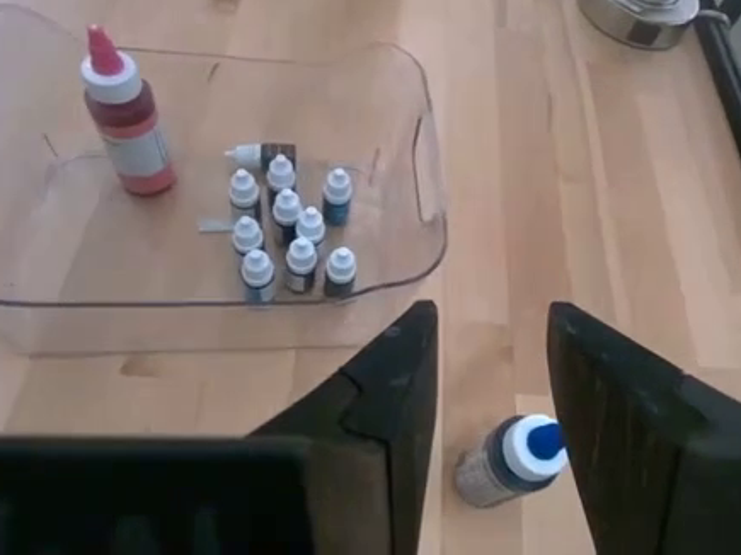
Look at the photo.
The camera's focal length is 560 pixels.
Which side of the photo, top or bottom, should a crop start from so that the blue-capped bottle near (x=505, y=469) disappears before the red-capped bottle near (x=120, y=101)? bottom
If the items were listed from top to bottom as they appear in the image, would the blue-capped bottle near (x=505, y=469) come after the red-capped bottle near (x=120, y=101)? yes
Shove the red-capped bottle near (x=120, y=101) toward the blue-capped bottle near (x=505, y=469): does it go right or left in this picture? right
Viewing this photo upside down, on which side of the blue-capped bottle near (x=505, y=469) does the red-capped bottle near (x=120, y=101) appear: left or right? right
